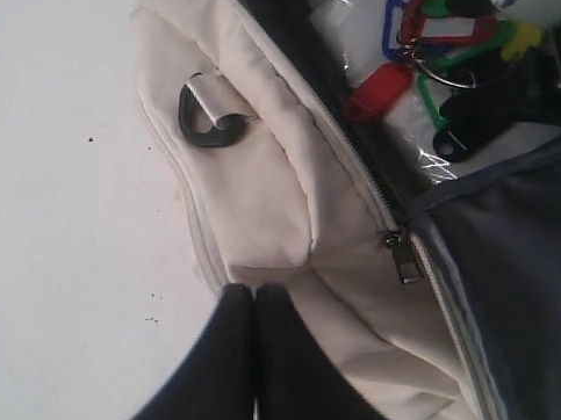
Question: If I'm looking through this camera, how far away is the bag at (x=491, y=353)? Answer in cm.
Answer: Around 24.4 cm.

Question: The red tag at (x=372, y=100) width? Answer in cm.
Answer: Around 2.1 cm.

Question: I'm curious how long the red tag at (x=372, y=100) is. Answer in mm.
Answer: Around 43 mm.

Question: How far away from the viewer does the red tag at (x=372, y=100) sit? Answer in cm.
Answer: Around 33.6 cm.

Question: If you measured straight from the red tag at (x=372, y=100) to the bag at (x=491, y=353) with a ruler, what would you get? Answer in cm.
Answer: Around 15.3 cm.

